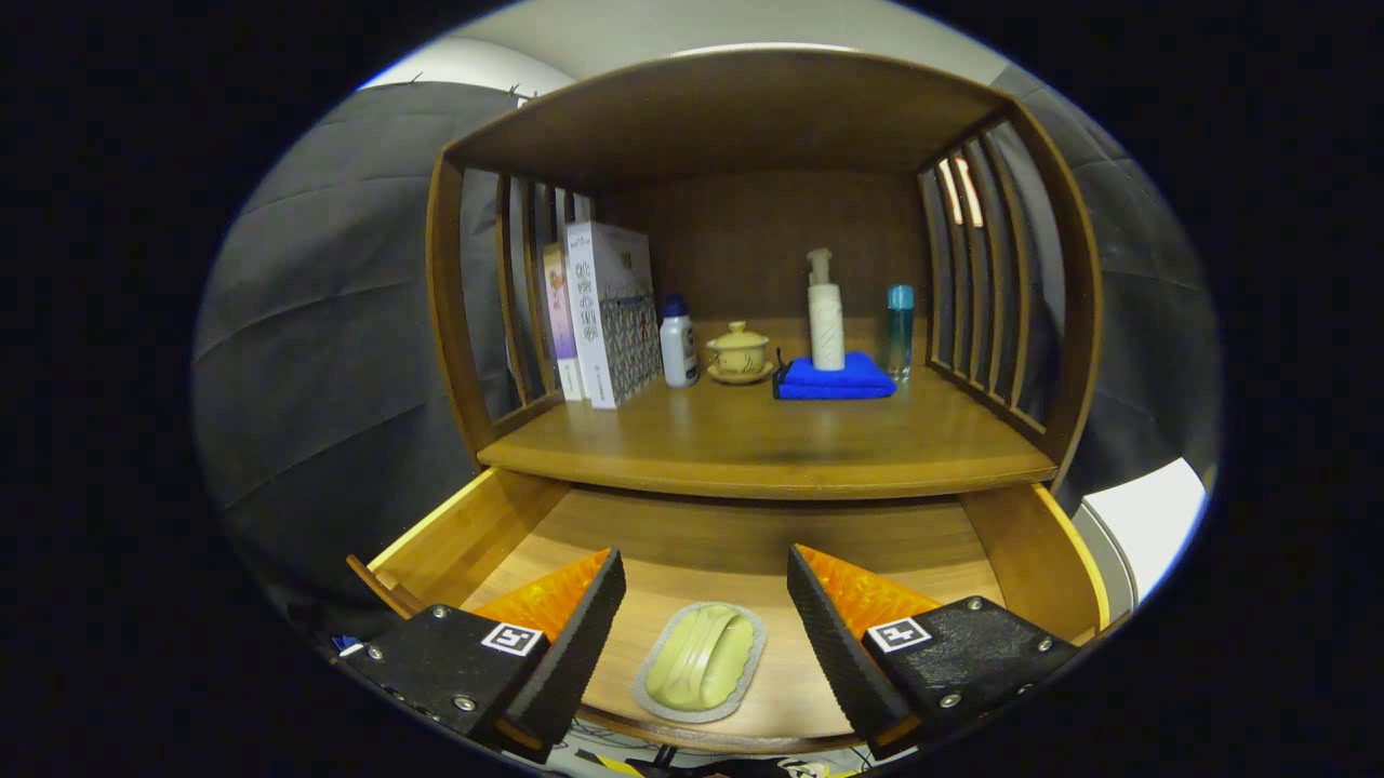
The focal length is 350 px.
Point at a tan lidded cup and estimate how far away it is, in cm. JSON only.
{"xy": [741, 351], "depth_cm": 42.6}
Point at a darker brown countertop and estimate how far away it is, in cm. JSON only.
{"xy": [757, 439], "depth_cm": 30.0}
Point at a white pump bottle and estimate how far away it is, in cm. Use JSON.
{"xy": [825, 314], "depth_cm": 41.8}
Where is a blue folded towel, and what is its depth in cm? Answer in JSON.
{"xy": [836, 377], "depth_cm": 38.1}
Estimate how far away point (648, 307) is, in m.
0.483
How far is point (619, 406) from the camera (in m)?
0.409
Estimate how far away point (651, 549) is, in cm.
31.3
